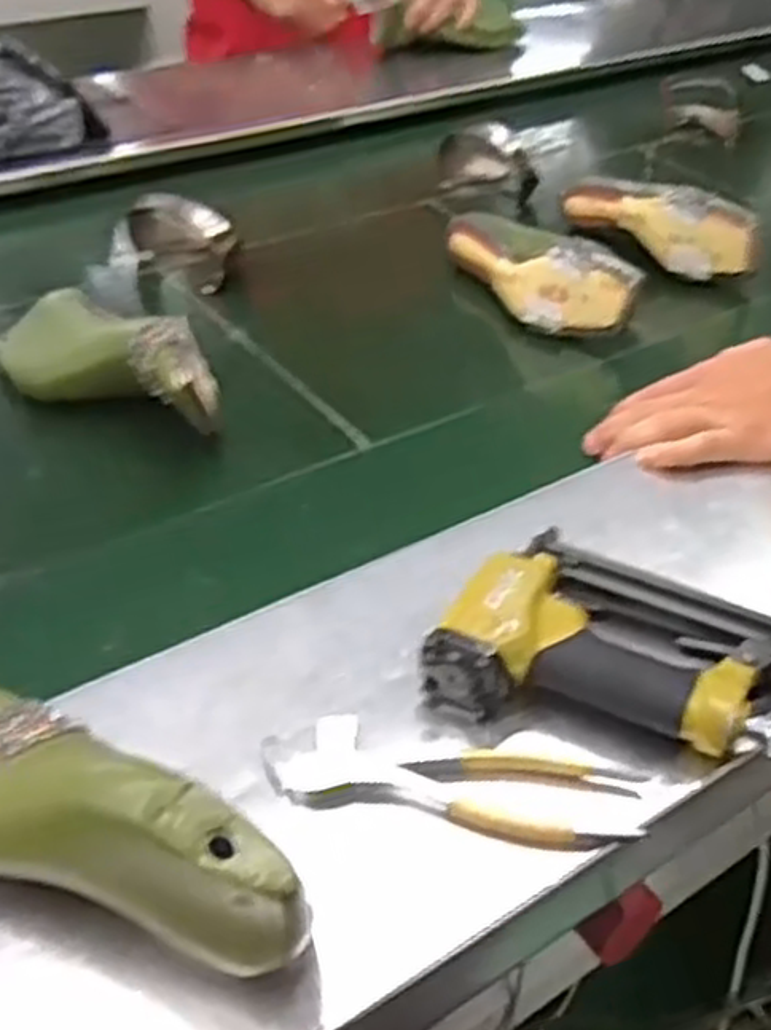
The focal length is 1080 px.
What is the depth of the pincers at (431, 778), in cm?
54.9
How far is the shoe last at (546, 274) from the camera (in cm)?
97.8
